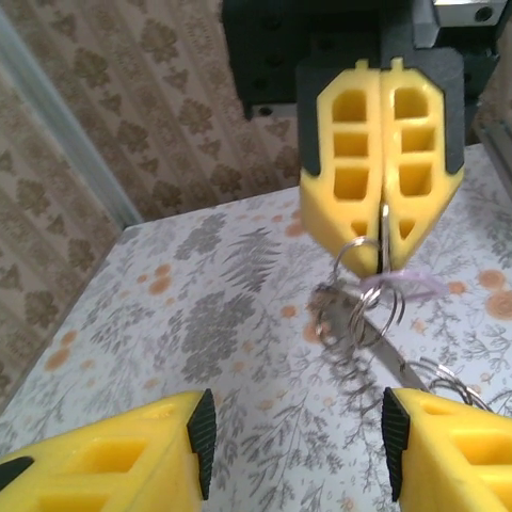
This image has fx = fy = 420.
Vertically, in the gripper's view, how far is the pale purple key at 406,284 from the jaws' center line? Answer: Up: 6 mm.
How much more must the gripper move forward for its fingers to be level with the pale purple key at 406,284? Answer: About 47 mm.
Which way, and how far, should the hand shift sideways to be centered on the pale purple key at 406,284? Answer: Right: 35 mm.
